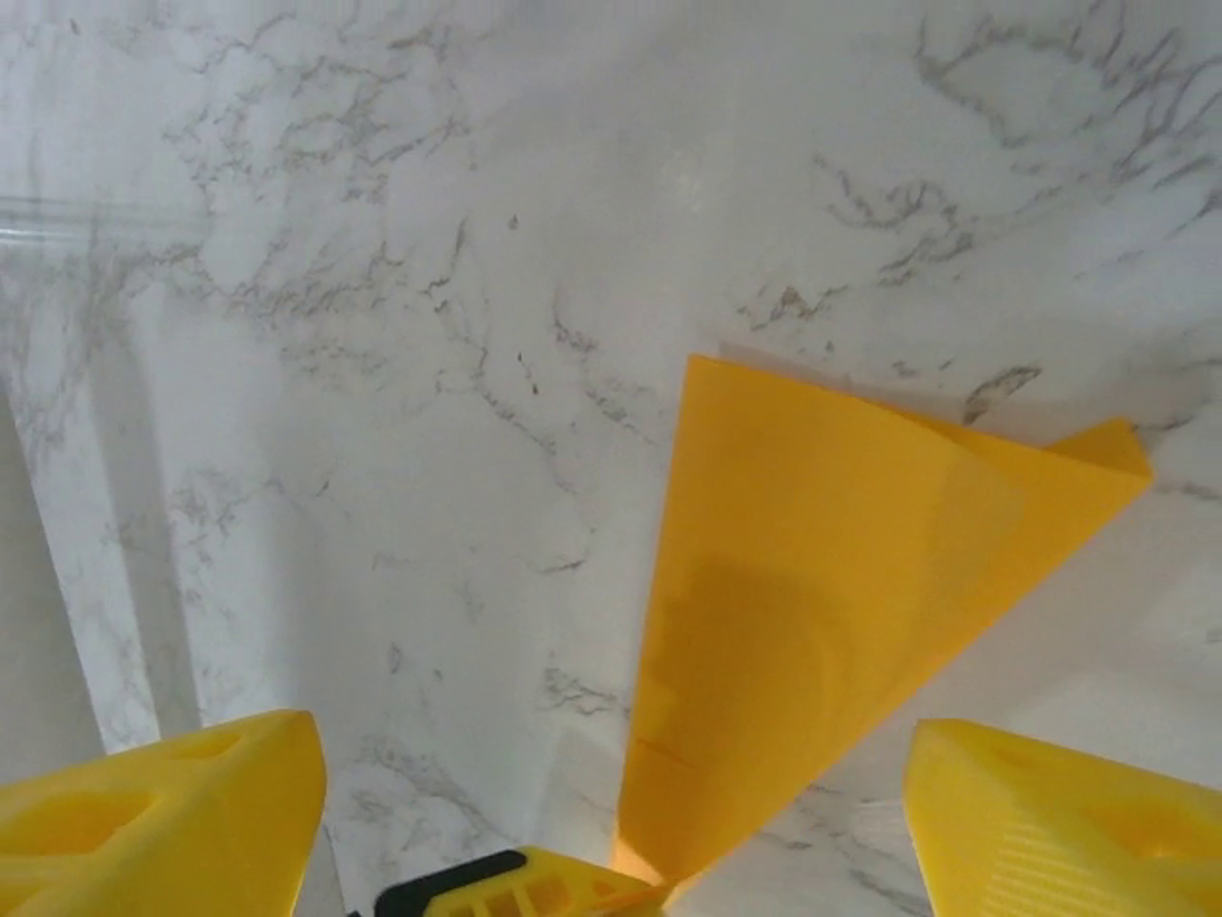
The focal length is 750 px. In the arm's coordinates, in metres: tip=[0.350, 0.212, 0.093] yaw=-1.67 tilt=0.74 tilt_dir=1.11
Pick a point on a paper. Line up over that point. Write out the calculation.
Paper: pixel (841, 575)
Where the gripper would land: (873, 587)
Error right in the picture: about -0.007 m
Error up in the picture: about 0.001 m
Picture right, in the arm's axes = (cos(yaw), sin(yaw)) = (cos(-1.67), sin(-1.67)) = (-0.099, -0.995)
Picture up, in the arm's axes = (-sin(yaw), cos(yaw)) = (0.995, -0.099)
Move = error right * picture right + error up * picture up = -0.007 * (-0.099, -0.995) + 0.001 * (0.995, -0.099) = (0.002, 0.007) m
Goal = tip + move = (0.350, 0.212) + (0.002, 0.007) = (0.352, 0.219) m
Length of the move = sqrt(0.002^2 + 0.007^2) = 0.007 m
Lined up before the move (within 0.02 m)? 0.007 < 0.02, so yes
